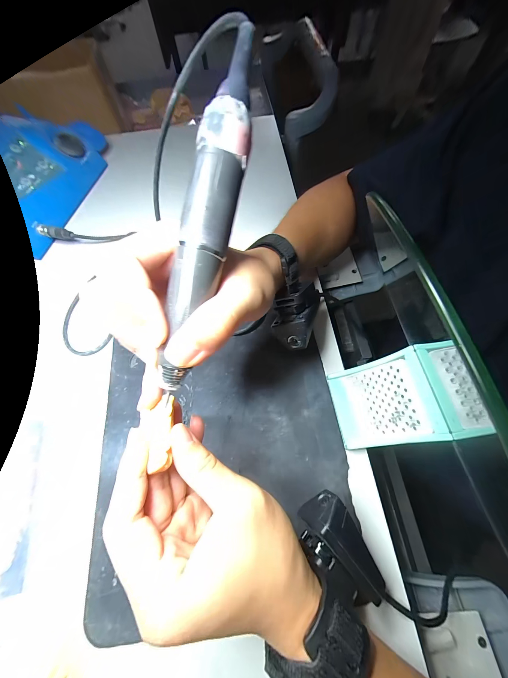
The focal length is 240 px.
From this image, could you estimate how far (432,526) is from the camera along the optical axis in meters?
0.302

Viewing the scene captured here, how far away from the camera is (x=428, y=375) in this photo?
0.194 meters

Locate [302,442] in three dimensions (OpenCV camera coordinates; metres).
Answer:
(0.049, 0.104, 0.241)

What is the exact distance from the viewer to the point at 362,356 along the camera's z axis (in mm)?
377

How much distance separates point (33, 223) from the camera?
341 mm

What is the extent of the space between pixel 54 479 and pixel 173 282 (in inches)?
10.18

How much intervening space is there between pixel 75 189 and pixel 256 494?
1.649 ft

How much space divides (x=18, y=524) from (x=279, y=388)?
277 millimetres

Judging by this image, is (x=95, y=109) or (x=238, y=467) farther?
(x=95, y=109)

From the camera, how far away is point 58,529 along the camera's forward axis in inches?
8.76

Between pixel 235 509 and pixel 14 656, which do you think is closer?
pixel 235 509

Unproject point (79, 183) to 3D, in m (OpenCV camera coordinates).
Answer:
(-0.287, -0.256, 0.393)

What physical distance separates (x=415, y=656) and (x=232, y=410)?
22.7cm

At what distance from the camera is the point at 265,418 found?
0.821ft

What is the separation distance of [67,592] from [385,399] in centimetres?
32.4

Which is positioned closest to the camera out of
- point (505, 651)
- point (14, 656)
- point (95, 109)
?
point (14, 656)

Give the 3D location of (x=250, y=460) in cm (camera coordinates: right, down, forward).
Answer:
(-0.3, 12.0, 23.5)

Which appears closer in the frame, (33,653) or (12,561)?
(33,653)

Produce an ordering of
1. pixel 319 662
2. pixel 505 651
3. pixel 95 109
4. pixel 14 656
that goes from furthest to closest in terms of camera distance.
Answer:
pixel 95 109 > pixel 505 651 > pixel 14 656 > pixel 319 662

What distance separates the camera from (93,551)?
8.38 inches

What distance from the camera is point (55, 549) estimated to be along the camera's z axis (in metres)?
0.217

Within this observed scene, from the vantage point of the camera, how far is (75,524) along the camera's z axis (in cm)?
22.3

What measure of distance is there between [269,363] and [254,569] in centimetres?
17.2
